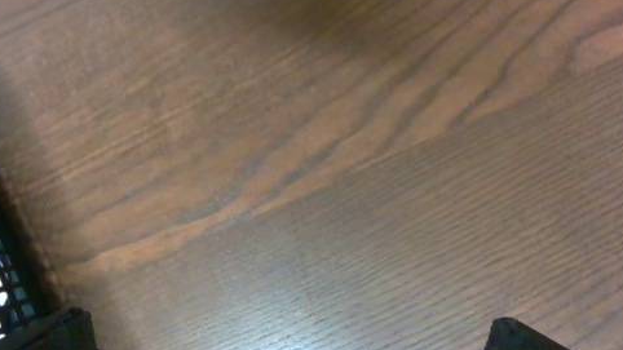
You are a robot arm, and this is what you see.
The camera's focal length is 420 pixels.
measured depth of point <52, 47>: 29.2 cm
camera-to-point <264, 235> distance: 27.7 cm
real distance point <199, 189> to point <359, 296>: 12.8 cm
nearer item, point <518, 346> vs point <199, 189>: point <518, 346>
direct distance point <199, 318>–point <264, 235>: 7.2 cm
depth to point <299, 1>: 28.2 cm
